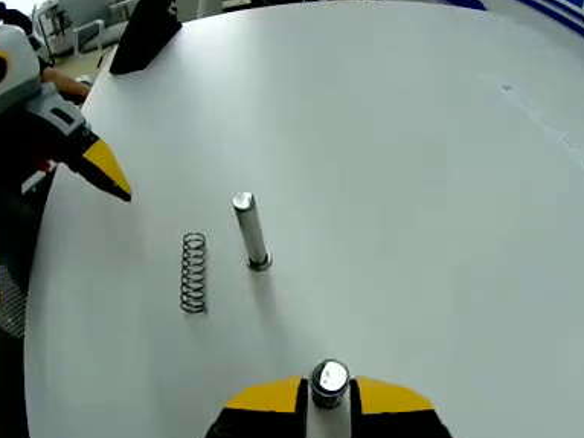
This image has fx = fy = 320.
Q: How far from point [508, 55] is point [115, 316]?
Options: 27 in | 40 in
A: 27 in
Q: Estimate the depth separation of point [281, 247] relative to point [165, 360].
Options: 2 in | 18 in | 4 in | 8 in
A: 2 in
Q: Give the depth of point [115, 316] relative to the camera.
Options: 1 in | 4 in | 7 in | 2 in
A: 7 in
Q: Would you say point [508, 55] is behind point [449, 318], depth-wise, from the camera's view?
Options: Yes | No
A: Yes
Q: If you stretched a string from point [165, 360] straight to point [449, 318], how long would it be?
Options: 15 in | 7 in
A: 7 in
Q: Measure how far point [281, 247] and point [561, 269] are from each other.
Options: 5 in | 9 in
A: 9 in
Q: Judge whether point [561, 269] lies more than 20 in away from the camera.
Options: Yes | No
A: No
